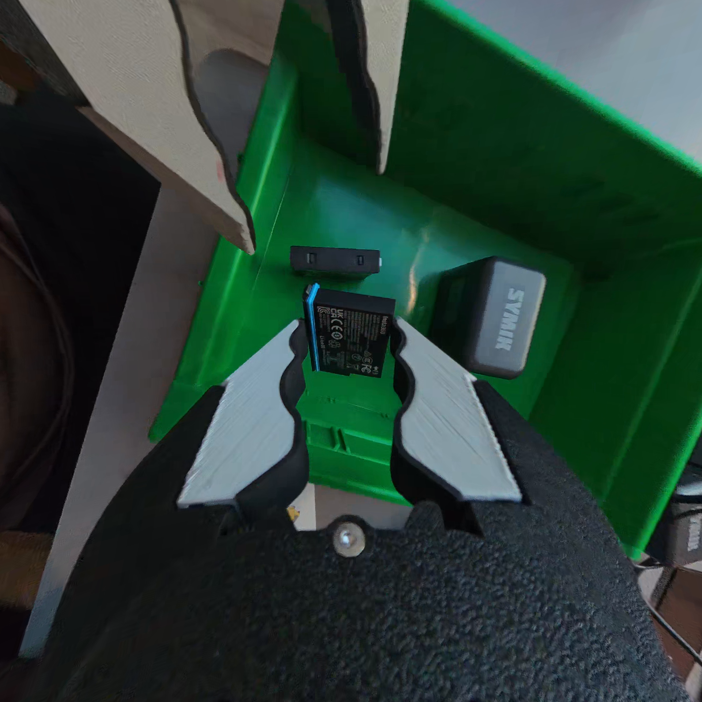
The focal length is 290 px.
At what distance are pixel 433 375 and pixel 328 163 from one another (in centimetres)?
19.1

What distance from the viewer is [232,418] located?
8.0 cm

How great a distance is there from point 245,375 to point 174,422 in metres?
0.070

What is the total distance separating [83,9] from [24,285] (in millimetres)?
311

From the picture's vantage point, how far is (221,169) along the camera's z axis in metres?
0.085

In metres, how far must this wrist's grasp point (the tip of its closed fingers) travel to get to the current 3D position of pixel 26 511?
0.407

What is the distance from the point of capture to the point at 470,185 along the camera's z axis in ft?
0.679

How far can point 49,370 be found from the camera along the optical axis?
273mm

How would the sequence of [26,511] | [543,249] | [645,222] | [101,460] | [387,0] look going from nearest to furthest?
[387,0] → [645,222] → [101,460] → [543,249] → [26,511]

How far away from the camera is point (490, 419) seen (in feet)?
0.267

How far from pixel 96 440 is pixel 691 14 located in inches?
18.27

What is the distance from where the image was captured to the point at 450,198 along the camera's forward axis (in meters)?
0.226

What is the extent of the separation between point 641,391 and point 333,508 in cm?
24.3

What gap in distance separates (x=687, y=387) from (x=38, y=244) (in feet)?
1.695

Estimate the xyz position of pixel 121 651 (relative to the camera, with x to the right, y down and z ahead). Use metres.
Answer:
(-0.031, 0.041, 0.040)

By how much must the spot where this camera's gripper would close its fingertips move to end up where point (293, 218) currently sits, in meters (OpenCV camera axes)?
(-0.041, -0.083, 0.062)

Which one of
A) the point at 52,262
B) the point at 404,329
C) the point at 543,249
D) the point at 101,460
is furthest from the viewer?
the point at 52,262

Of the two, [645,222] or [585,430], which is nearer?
[645,222]

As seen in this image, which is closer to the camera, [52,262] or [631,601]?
[631,601]

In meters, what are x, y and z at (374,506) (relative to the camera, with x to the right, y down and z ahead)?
(0.021, 0.137, 0.260)

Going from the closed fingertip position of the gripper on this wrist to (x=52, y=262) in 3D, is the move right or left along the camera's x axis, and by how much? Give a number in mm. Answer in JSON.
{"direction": "left", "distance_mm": 282}

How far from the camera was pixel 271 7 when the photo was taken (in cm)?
19.3

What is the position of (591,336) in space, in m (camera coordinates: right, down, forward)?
(0.195, -0.012, 0.239)

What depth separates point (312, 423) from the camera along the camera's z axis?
18.6cm

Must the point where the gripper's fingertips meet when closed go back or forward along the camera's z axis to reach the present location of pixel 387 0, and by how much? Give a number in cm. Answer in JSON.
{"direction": "back", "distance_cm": 7.4}

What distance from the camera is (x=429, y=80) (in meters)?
0.147

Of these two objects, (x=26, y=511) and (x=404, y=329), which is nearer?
(x=404, y=329)
